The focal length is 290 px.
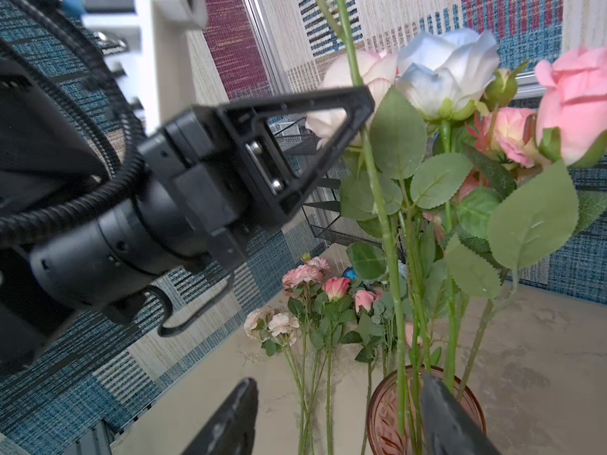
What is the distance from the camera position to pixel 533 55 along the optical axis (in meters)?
0.406

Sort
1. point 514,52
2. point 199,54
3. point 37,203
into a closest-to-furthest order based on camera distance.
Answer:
1. point 37,203
2. point 514,52
3. point 199,54

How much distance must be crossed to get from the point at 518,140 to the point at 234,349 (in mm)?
715

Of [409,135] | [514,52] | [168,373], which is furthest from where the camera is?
[168,373]

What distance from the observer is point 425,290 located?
0.806 ft

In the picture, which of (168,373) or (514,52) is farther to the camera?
(168,373)

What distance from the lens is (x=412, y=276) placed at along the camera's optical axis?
24.8cm

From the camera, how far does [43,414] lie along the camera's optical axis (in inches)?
25.44

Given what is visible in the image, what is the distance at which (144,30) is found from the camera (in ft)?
0.499

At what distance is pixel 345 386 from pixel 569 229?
0.478 m

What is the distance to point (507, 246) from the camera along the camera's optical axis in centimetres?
17.6

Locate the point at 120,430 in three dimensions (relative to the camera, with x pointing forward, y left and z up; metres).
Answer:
(0.704, 0.403, -0.426)

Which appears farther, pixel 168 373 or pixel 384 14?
pixel 168 373

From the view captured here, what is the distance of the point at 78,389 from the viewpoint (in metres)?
0.676

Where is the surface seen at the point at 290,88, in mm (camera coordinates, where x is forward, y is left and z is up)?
(837, 32, 365)

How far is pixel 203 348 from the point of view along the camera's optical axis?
83.0 cm

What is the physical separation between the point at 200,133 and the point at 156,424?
0.699 metres

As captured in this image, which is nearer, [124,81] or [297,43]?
[124,81]

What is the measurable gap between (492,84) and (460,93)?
0.031m

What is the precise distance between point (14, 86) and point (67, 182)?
0.050 m

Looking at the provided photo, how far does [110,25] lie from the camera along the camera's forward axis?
15.7 cm

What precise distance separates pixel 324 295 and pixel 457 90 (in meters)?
0.573

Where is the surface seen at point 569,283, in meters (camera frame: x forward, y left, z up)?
(0.508, -0.522, -0.102)
